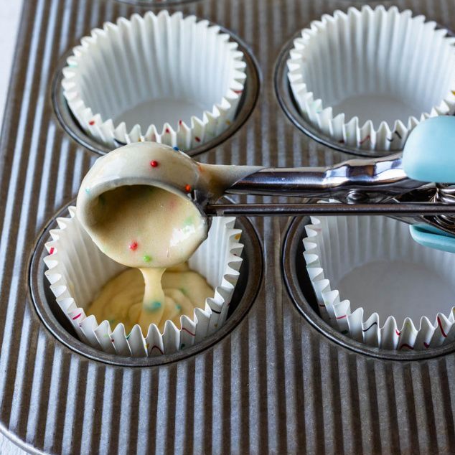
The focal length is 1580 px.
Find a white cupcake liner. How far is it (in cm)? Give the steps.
Pixel: (98, 269)
Edge pixels: (51, 285), (232, 291)
Size in pixels = √((232 − 51)² + (291 − 285)²) = 181 px
Actual size ≈ 6.4 cm
Distance from the camera = focal length × actual size ÷ size in pixels = 1580 × 6.4 ÷ 181 = 55.9 cm
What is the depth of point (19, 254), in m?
0.568
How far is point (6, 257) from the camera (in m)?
0.568
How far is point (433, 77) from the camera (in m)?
0.642
